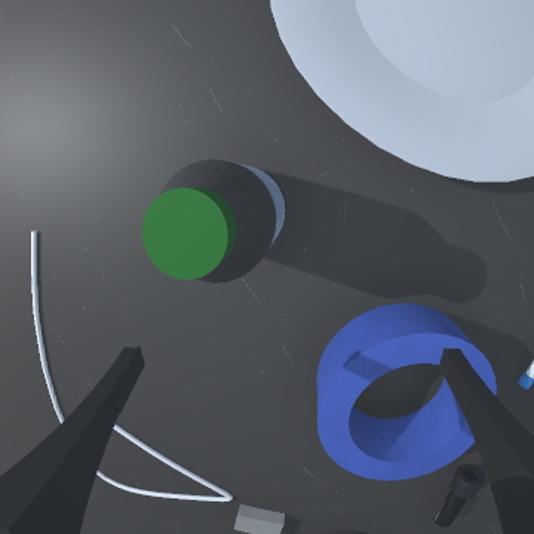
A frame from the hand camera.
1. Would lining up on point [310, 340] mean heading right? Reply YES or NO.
YES
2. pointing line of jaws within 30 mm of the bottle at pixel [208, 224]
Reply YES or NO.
NO
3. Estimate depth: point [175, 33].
188 mm
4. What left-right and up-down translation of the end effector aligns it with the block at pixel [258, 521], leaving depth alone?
31 mm to the left / 242 mm down
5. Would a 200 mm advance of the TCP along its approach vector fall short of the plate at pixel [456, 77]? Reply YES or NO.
NO
